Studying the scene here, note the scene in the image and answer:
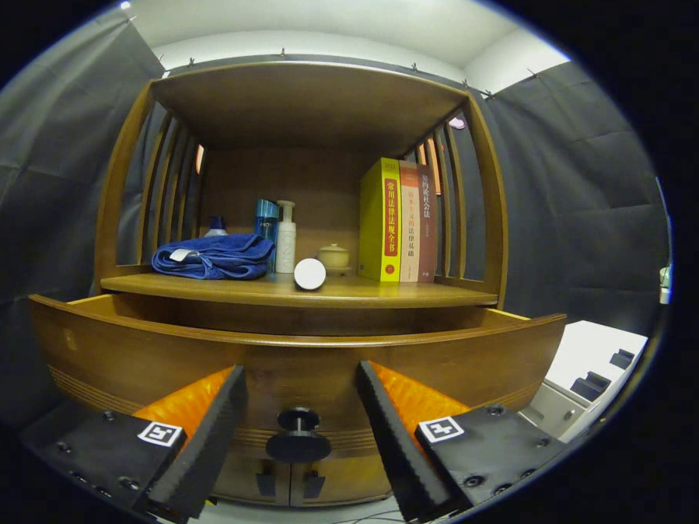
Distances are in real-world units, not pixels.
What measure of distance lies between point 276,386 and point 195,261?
0.918 ft

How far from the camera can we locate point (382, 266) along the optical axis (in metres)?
0.49

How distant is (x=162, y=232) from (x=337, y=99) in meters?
0.46

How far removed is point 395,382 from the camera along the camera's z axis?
0.13 meters

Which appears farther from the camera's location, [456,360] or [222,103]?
[222,103]

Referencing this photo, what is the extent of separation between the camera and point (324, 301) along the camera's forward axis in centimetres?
27.5

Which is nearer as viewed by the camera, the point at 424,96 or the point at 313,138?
the point at 424,96

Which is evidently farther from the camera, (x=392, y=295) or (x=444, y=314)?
(x=444, y=314)

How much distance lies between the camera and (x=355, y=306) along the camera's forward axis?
28.2 centimetres

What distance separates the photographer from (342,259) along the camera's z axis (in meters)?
0.57

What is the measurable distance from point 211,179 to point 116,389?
2.055 feet

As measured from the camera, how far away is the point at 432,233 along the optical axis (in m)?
0.51

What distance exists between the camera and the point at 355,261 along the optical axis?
65.8cm

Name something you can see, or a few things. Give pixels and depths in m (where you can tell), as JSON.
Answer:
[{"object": "folded blue towel", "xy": [214, 257], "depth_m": 0.330}, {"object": "dark round knob", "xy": [298, 436]}, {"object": "small yellowish lidded pot", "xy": [333, 256], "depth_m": 0.565}, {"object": "white pump bottle", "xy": [285, 238], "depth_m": 0.580}]

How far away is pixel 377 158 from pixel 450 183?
0.901 ft

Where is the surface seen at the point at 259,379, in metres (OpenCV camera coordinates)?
(-0.058, 0.092, 0.148)

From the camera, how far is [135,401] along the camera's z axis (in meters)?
0.13

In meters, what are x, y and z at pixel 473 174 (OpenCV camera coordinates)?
(0.606, -0.464, 1.036)
